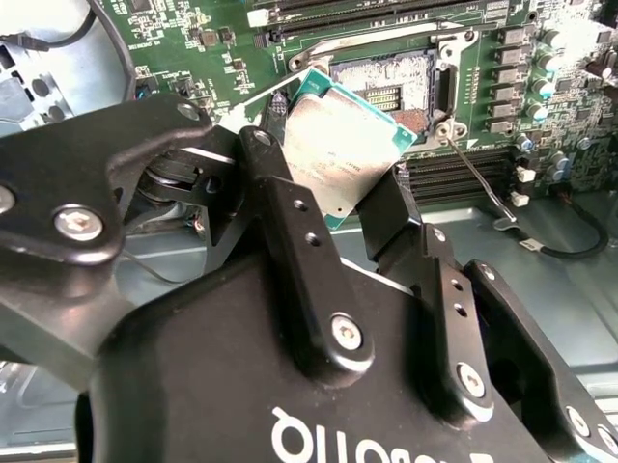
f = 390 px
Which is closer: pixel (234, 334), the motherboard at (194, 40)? pixel (234, 334)
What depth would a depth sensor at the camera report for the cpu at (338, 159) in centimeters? roughly 14.7 cm
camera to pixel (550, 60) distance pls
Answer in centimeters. roughly 20.5 cm
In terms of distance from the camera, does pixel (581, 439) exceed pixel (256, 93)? nope
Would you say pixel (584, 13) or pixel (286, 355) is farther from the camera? pixel (584, 13)
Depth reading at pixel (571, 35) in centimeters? roughly 20.2 cm
